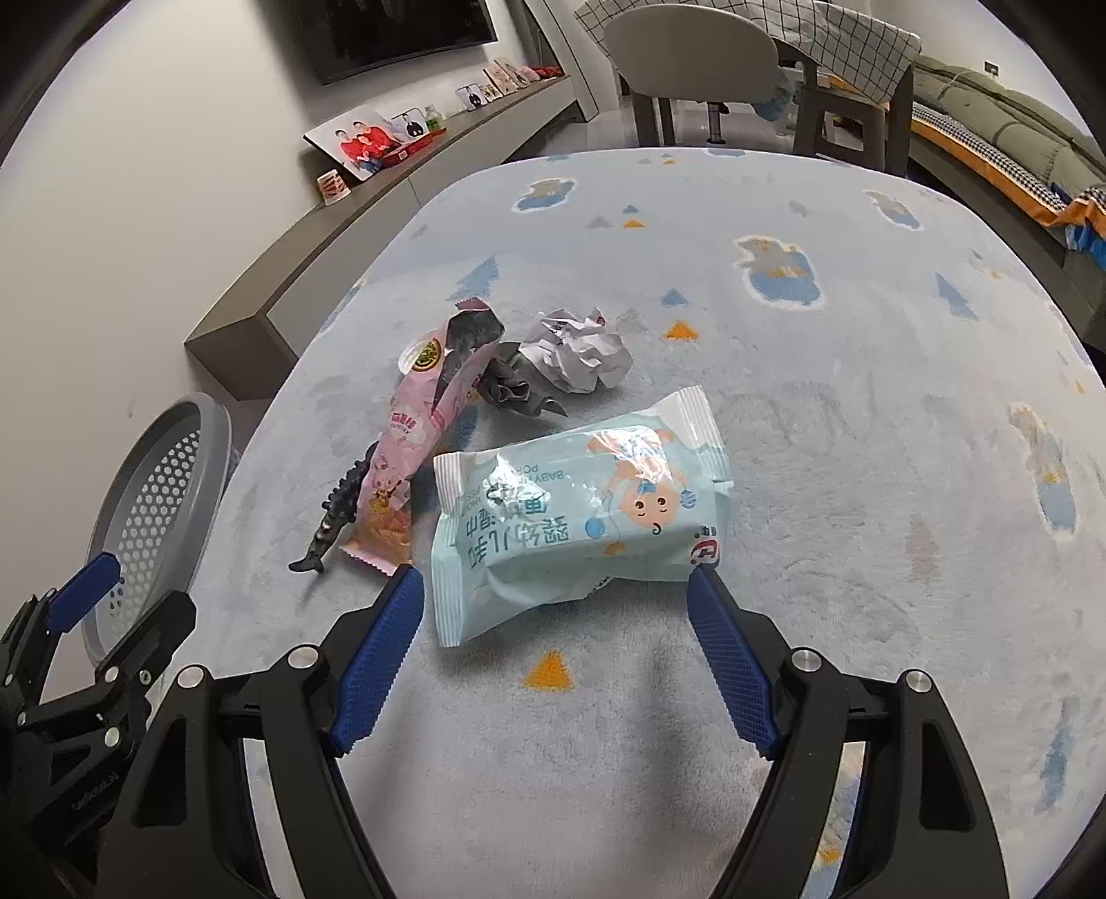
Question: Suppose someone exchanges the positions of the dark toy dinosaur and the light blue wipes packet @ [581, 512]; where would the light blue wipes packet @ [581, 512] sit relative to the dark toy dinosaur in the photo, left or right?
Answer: Left.

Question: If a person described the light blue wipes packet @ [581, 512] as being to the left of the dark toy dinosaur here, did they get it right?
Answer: No.

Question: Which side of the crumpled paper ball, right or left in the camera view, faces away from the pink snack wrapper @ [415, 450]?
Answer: Right.

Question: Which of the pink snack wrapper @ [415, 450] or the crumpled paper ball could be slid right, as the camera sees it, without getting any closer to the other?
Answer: The crumpled paper ball.

